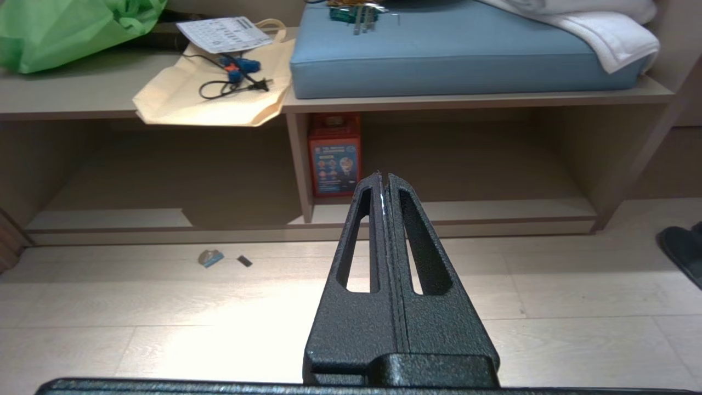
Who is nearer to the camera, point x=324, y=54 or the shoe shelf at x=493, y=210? Point x=324, y=54 sits closer.
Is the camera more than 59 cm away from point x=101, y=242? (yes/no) yes
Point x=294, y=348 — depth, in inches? The camera is 31.1 in from point x=294, y=348.
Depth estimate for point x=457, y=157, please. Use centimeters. Point x=457, y=157 sits about 115.9 cm away.
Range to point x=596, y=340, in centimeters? The depth is 78.6 cm.
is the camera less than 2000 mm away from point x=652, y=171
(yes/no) yes
